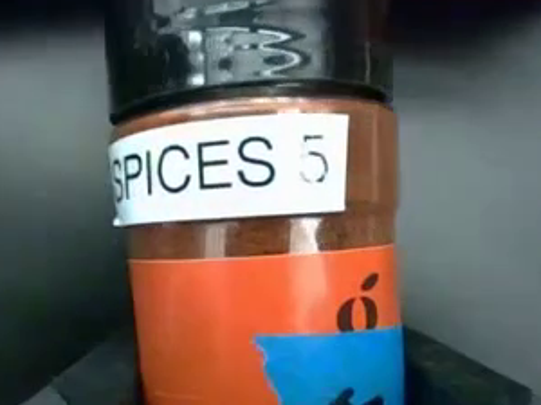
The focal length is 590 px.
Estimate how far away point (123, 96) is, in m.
0.077
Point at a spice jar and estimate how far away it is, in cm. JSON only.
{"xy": [249, 254], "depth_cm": 7.0}
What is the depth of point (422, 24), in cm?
12.1
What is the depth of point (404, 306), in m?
0.123
